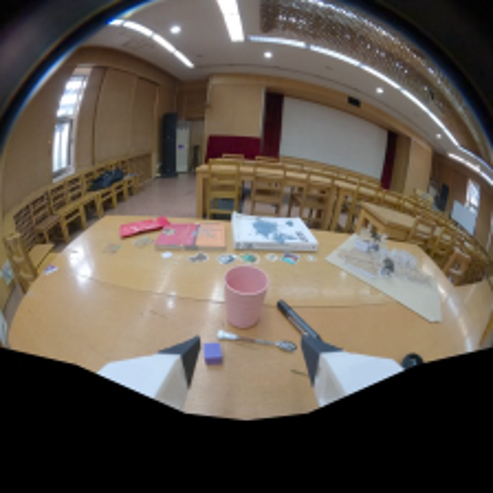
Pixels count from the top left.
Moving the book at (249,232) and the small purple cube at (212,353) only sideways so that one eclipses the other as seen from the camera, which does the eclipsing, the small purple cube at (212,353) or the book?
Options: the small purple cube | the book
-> the small purple cube
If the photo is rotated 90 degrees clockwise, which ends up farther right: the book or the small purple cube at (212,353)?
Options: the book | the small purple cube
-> the book
